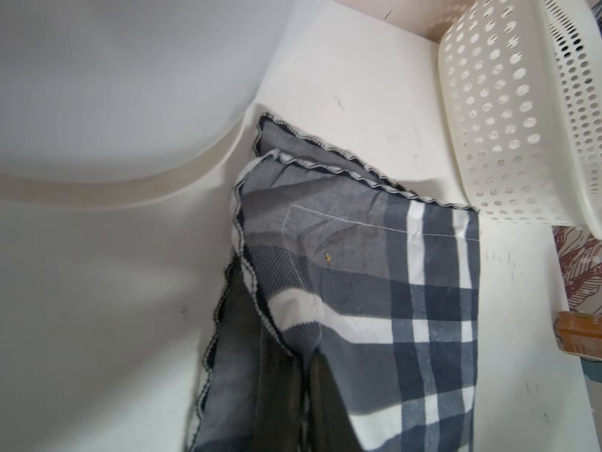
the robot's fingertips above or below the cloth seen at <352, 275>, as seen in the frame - below
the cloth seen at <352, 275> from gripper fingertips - 55 millimetres
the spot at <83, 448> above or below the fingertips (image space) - below
